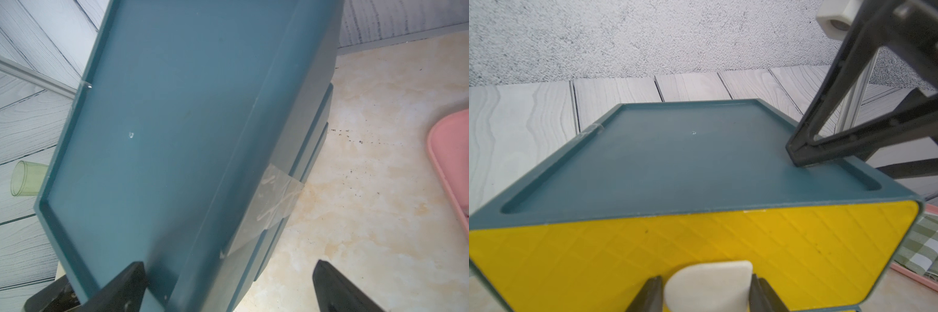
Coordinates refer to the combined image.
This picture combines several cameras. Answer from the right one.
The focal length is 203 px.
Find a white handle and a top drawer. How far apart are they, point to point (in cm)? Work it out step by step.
White handle: at (711, 300), depth ~ 9.0 cm
Top drawer: at (607, 259), depth ~ 8.3 cm
Offset across the image ~ 4.7 cm
Depth offset = 9.0 - 8.3 = 0.7 cm
Distance = sqrt(offset across the image**2 + depth offset**2) = sqrt(4.7**2 + 0.7**2) = 4.8 cm
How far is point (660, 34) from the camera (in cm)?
33.8
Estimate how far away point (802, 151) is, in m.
0.11
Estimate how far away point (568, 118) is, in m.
0.33
